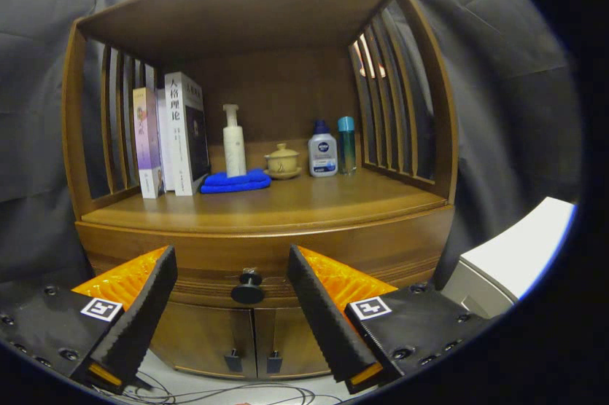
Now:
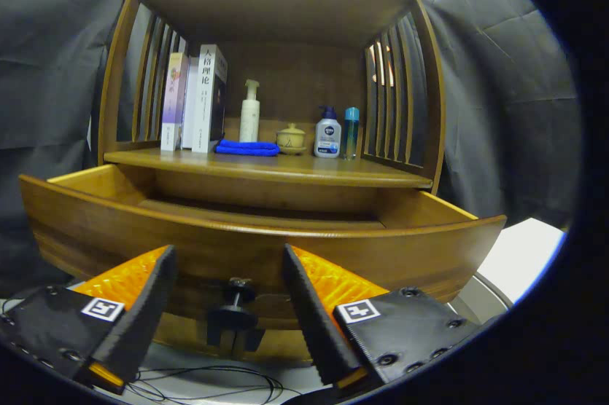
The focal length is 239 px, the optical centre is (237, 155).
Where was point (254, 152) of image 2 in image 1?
[243, 187]
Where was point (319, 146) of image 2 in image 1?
[314, 165]
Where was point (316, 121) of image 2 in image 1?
[307, 137]
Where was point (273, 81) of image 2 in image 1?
[254, 97]
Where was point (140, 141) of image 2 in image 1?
[120, 192]
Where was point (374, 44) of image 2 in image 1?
[358, 39]
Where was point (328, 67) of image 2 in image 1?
[311, 73]
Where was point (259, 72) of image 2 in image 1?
[238, 90]
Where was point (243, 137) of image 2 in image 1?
[230, 170]
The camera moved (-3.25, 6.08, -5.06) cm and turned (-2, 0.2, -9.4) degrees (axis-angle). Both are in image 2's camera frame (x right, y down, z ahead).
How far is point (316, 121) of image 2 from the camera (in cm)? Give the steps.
Match in image 1: (307, 137)
Lens distortion: too large to triangulate
Estimated depth ~ 63.1 cm
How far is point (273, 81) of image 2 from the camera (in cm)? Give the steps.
Match in image 1: (254, 97)
Lens distortion: too large to triangulate
Estimated depth ~ 64.0 cm
